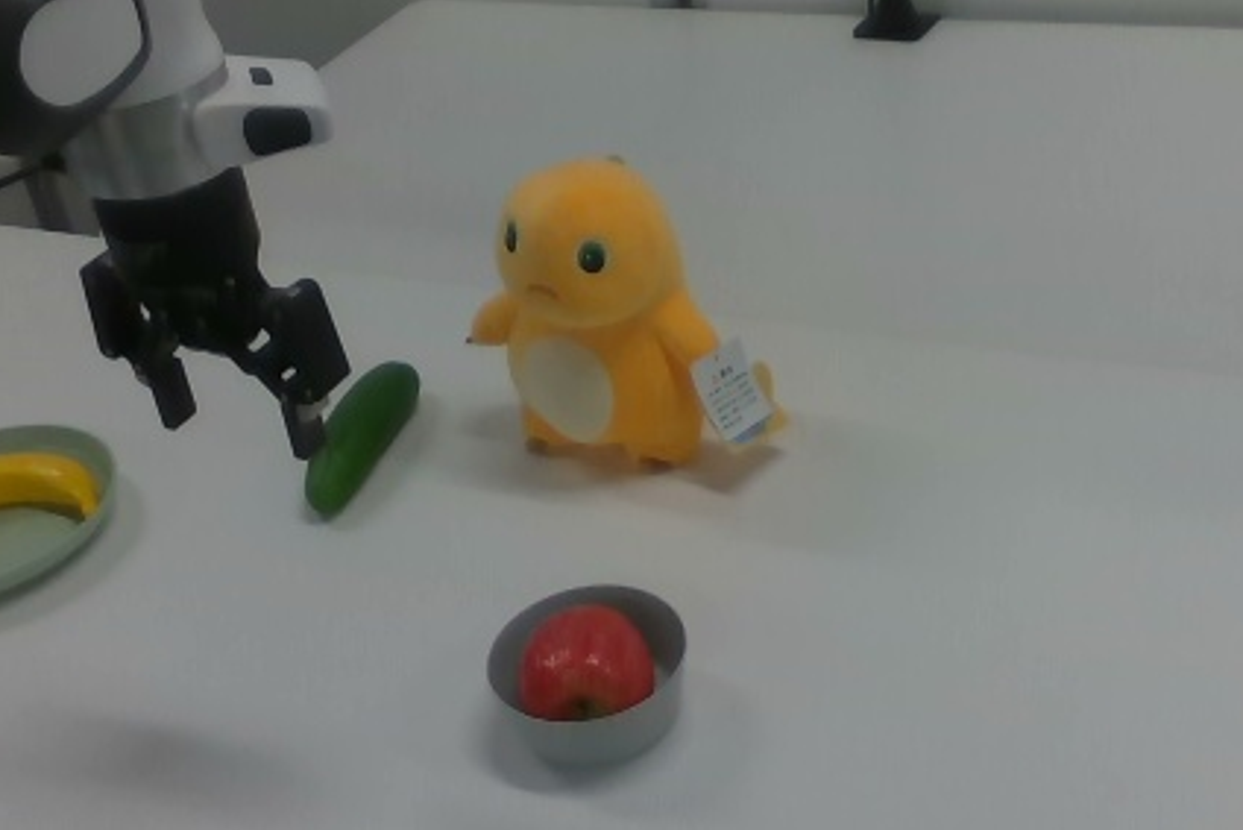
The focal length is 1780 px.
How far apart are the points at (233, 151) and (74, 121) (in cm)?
10.7
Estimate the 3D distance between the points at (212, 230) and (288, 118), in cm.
6.8
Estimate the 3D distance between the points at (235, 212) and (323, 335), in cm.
7.6
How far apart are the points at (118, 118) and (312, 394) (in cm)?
17.1
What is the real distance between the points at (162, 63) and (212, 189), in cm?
7.5
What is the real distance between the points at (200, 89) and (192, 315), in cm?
12.7
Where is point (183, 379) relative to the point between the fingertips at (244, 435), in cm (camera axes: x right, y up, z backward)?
-3.7, 3.1, -1.3
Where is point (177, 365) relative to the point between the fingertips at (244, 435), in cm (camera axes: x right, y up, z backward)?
-3.9, 3.9, -0.6
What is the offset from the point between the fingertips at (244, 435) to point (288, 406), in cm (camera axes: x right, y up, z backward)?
3.4, 1.6, 4.9
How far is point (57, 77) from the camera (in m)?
0.745
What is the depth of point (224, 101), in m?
0.847
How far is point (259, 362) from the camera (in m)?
0.919
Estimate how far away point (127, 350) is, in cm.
97.8
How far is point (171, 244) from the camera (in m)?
0.873
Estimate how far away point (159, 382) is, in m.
0.978
